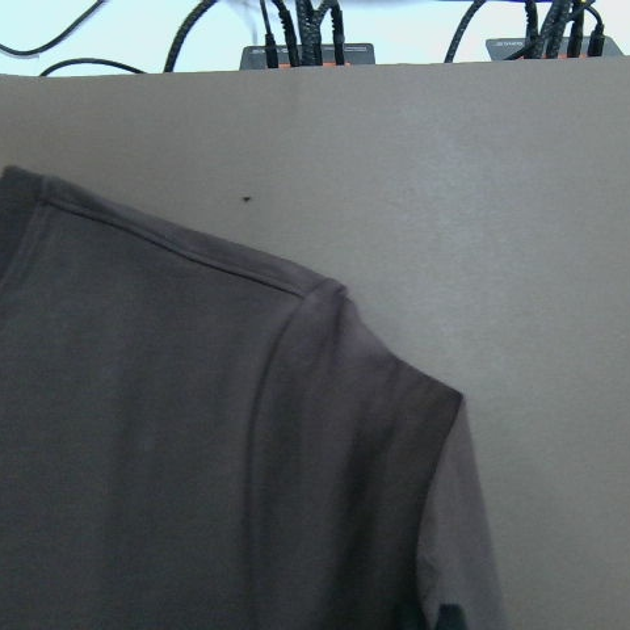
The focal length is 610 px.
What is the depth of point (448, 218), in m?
0.277
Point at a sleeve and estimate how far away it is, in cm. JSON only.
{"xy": [456, 561], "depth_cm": 20.7}
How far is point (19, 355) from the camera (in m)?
0.245
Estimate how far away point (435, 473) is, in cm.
22.6
